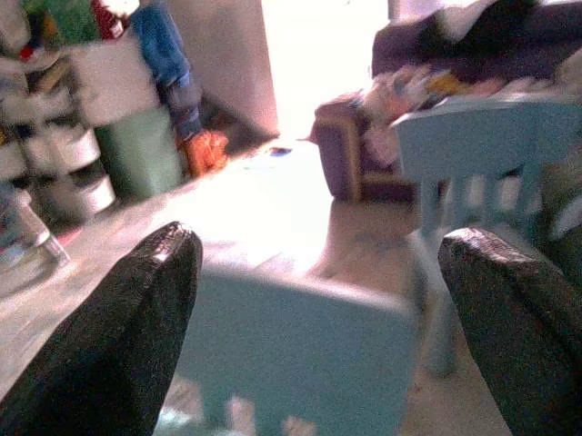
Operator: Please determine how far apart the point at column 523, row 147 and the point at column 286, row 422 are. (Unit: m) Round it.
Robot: approx. 0.98 meters
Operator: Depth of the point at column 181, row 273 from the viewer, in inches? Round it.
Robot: approx. 3 inches
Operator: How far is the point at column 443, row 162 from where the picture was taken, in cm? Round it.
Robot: approx. 105 centimeters
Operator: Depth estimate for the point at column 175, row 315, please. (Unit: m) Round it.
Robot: approx. 0.08 meters
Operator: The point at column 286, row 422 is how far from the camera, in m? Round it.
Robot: approx. 0.48 meters
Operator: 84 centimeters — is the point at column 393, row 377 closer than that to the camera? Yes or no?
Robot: yes
